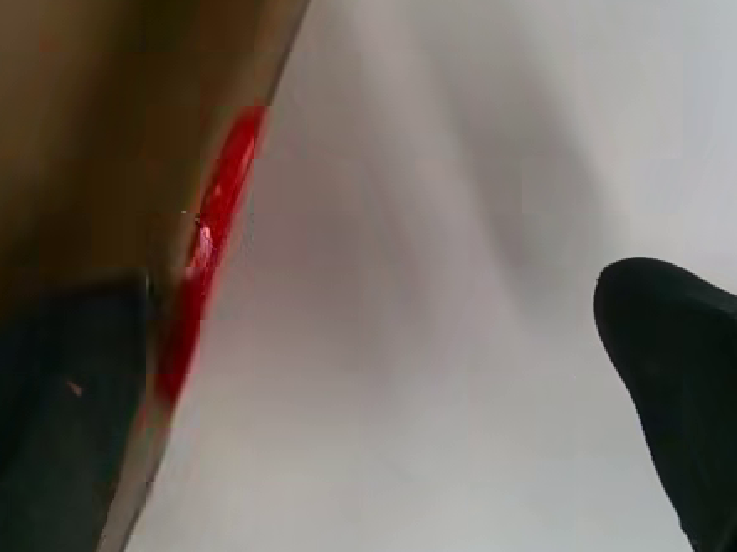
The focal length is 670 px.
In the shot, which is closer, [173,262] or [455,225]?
[173,262]

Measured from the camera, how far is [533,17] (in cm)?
13.6

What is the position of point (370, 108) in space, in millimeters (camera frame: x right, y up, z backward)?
(0, 35, -137)

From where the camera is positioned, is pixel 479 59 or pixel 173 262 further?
pixel 479 59

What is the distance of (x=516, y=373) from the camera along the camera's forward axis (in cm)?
13.0

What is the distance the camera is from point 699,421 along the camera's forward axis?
75 mm

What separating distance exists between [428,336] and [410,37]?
0.063 meters

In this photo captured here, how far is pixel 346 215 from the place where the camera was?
0.449 feet

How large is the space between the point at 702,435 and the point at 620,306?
2.4 centimetres

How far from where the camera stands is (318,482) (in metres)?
0.133

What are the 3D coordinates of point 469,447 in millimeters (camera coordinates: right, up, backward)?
(19, -33, -129)

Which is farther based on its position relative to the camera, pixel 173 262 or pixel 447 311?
pixel 447 311

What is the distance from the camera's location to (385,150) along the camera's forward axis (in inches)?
5.42

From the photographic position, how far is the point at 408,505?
0.131 m

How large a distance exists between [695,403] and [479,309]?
0.199ft

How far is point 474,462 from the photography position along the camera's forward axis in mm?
128

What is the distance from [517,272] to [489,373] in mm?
21

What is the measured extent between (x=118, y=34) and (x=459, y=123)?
69mm

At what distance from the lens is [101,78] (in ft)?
0.346

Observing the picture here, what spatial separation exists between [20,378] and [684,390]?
0.236ft

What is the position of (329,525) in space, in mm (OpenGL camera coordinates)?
(-8, -49, -132)
